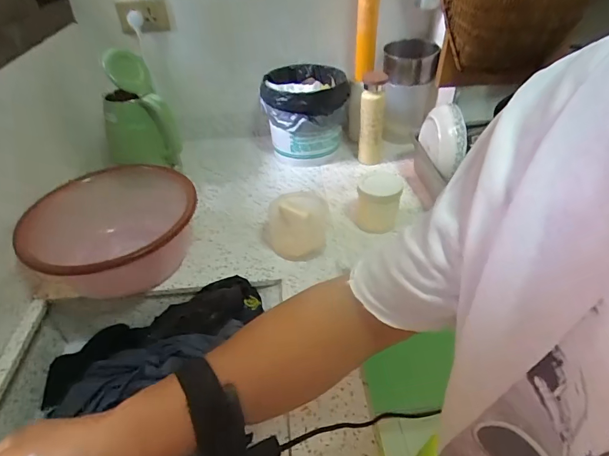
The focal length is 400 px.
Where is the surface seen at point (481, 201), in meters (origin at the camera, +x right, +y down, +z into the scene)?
(0.110, -0.016, 0.247)

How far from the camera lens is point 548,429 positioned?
222 mm

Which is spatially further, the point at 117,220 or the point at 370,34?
the point at 370,34

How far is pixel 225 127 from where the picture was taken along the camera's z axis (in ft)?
3.806

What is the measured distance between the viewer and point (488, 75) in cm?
88.6

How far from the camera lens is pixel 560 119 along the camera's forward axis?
0.691 ft

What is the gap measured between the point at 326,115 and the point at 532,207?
30.73 inches

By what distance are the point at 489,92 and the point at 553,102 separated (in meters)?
0.866

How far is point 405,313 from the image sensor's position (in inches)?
12.24

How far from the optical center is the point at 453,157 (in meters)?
0.812

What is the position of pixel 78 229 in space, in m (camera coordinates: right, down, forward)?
(-0.436, 0.002, 0.756)

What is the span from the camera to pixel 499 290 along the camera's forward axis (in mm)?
241

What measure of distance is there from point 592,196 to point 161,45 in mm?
1072

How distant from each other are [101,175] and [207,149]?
336 millimetres

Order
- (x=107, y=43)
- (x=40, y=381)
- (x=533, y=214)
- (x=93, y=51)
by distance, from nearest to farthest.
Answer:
(x=533, y=214) < (x=40, y=381) < (x=93, y=51) < (x=107, y=43)

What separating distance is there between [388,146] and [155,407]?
963 mm

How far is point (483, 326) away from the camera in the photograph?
0.810 feet

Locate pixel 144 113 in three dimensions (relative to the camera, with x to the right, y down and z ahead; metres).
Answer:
(-0.349, -0.250, 0.854)

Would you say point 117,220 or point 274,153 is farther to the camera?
point 274,153

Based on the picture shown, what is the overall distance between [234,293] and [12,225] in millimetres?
394

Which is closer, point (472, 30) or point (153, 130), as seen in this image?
point (472, 30)

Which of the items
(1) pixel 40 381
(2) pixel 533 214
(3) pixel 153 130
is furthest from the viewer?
(3) pixel 153 130

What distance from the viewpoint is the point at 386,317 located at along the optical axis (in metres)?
0.317
